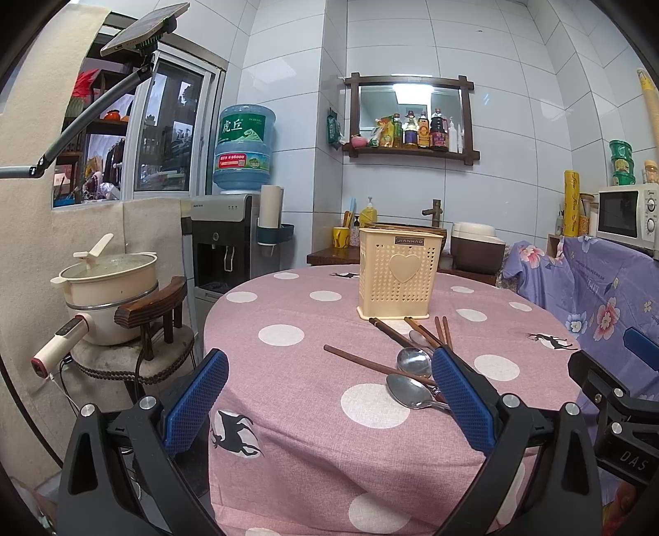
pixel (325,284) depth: 0.652 m
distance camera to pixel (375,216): 1.368 m
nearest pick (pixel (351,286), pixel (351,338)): Pixel (351,338)
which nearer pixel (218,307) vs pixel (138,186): Pixel (218,307)
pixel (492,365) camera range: 0.282 m
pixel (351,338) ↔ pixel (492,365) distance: 0.215 m
